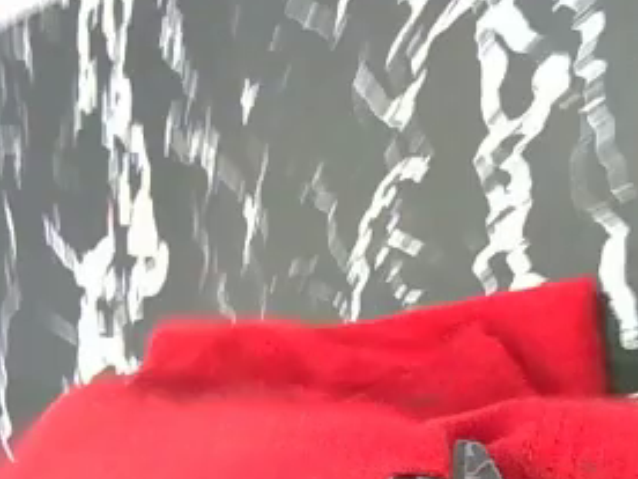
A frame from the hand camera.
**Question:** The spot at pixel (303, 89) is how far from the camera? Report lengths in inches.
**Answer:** approx. 18.5 in

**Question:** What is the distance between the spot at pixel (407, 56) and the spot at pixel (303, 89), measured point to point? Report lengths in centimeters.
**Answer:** approx. 5.7 cm

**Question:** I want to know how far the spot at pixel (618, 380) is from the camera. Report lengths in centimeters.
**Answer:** approx. 33.9 cm

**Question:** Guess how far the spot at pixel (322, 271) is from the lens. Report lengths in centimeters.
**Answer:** approx. 42.5 cm

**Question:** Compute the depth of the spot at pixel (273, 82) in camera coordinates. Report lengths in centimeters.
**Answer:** approx. 48.3 cm

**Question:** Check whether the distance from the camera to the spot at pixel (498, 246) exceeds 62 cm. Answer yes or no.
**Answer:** no

